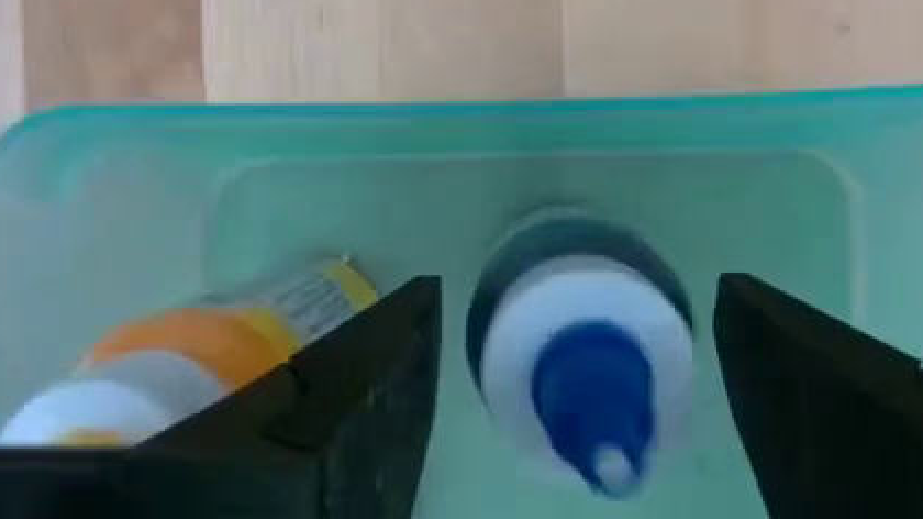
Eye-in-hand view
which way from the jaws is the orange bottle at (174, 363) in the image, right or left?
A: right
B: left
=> B
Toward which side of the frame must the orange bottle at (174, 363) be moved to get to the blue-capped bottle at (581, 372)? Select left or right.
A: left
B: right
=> B
